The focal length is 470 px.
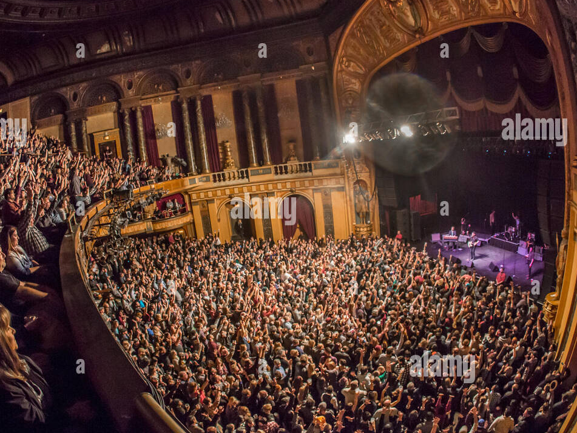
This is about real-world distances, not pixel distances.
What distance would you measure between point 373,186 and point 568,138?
35.3 feet

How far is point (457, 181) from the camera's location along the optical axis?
20377 millimetres

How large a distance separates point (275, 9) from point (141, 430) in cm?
1830

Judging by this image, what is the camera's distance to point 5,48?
16896 millimetres

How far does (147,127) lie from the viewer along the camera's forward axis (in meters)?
20.6

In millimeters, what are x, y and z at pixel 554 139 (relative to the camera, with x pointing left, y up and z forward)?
(-6649, 1916, 12323)

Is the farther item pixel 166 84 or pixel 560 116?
pixel 166 84

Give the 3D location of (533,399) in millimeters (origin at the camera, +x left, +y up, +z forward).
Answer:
(-3780, -2848, 7404)

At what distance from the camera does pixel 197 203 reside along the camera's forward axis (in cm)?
2020

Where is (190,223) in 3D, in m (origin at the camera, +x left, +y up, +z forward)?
(4.16, -0.32, 19.67)

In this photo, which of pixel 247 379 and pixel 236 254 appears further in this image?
pixel 236 254

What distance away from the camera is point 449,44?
52.9ft

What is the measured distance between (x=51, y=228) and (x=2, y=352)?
4132 millimetres

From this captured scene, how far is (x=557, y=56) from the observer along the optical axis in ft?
31.3

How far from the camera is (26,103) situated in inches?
692

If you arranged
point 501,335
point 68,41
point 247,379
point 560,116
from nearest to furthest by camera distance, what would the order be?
1. point 247,379
2. point 501,335
3. point 560,116
4. point 68,41

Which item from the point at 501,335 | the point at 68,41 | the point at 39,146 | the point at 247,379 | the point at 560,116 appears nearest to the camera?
the point at 247,379

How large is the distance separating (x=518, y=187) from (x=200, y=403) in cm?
1465

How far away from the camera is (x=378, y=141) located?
20.5 m

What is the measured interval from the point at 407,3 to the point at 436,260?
26.9 ft

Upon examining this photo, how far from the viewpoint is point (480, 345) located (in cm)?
863

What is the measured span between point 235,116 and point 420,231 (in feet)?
31.6

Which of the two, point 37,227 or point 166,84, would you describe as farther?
point 166,84
